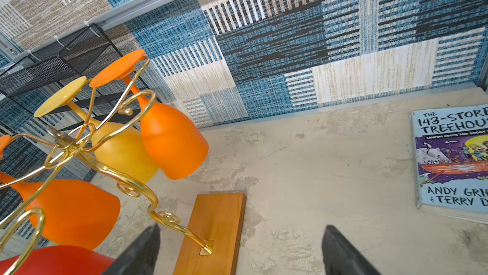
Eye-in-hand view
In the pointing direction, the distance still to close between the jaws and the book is 188 millimeters.
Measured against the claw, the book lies right.
